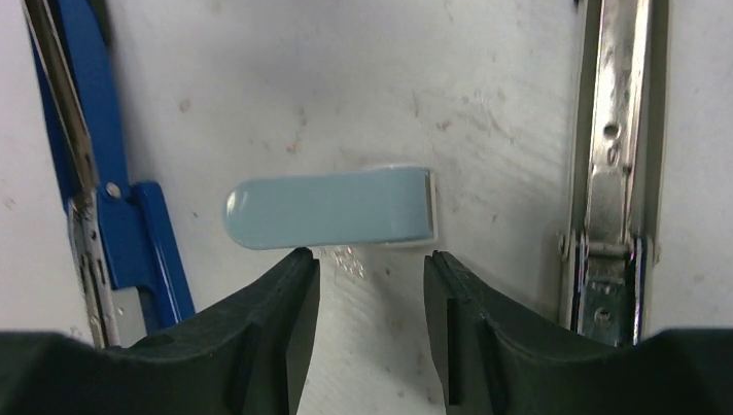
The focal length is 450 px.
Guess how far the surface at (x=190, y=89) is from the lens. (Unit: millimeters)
206 millimeters

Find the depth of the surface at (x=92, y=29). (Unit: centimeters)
21.1 centimeters

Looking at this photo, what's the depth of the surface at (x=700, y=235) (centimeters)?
13.5 centimeters

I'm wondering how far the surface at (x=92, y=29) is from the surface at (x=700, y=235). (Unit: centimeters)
26.2 centimeters

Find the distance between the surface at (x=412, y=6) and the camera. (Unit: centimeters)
16.9 centimeters

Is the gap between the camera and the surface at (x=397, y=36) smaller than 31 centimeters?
yes

